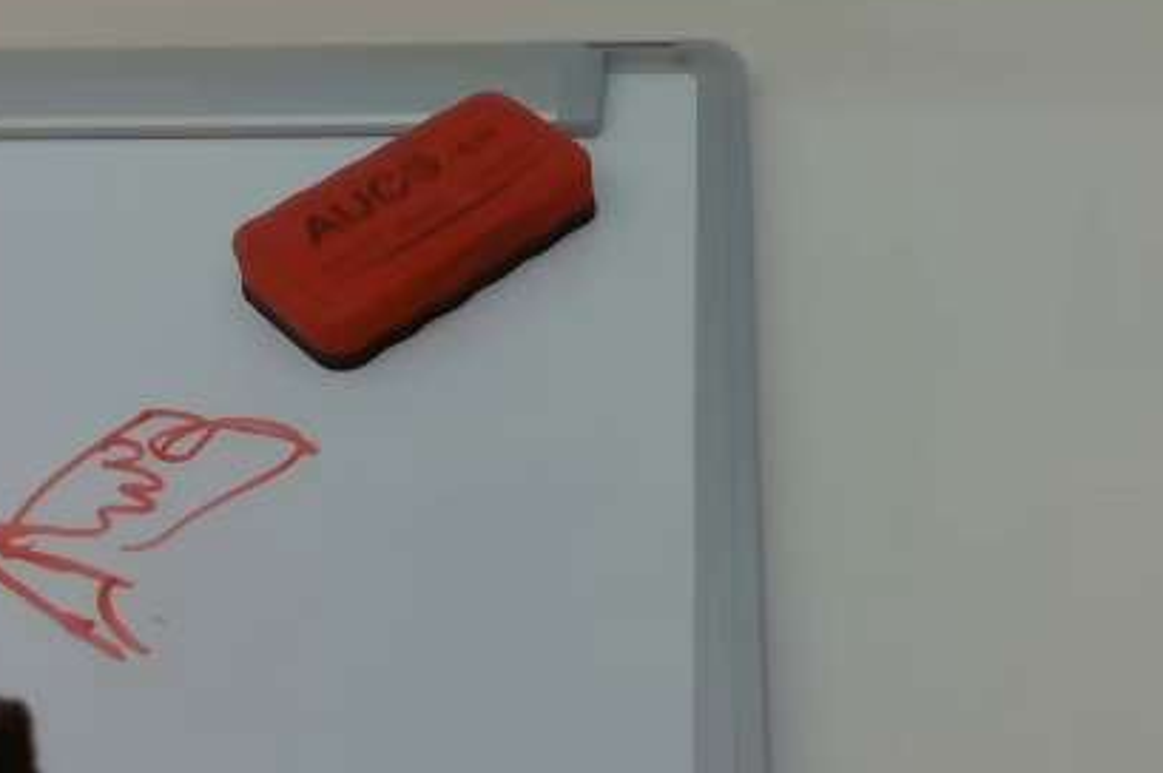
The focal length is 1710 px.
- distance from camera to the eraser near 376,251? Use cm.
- 52.2 centimetres.
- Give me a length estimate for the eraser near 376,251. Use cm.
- 11.3 centimetres.
